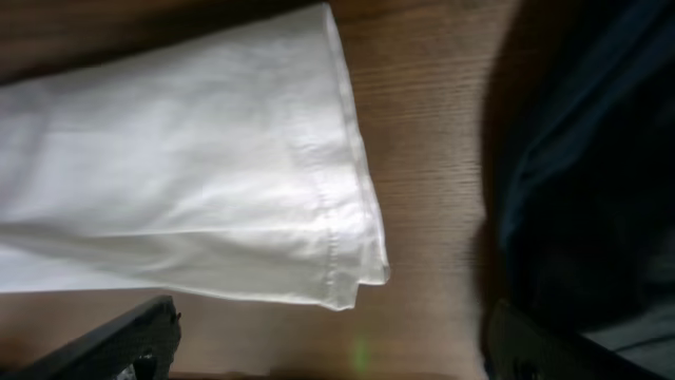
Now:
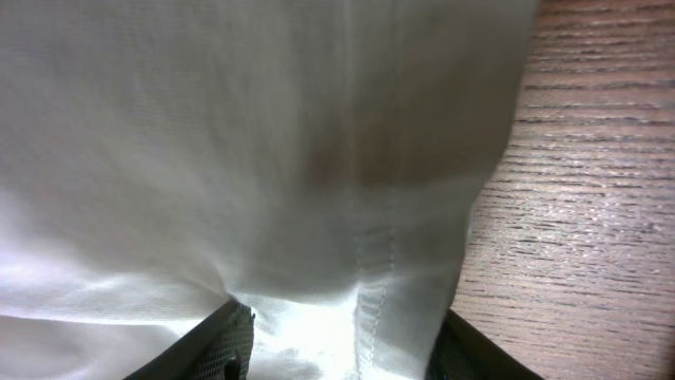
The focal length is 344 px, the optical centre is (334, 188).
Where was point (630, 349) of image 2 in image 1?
[461, 198]
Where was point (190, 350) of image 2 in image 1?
on the gripper
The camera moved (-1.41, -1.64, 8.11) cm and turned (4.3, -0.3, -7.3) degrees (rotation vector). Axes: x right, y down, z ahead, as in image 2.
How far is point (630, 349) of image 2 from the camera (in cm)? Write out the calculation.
In image 1: (461, 198)
Lens distortion: small
Corrected for the turn = (461, 198) rotated by (-4.3, 0.3, 7.3) degrees = (460, 240)
Disparity in x = 460 − 630 = -170 px
Pixels from centre = 460 − 334 = 126 px
Depth = (focal length × move right − pixels from centre × move ahead) ÷ disparity = (344 × (-1.41) − 126 × 8.11) ÷ (-170) = (-485.04 − 1021.86) ÷ (-170) = -1506.9 ÷ (-170) = 8.9 cm
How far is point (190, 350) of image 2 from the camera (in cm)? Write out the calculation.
In image 1: it moves with the camera, so can't triangulate
Estimated depth ≈ 6.2 cm
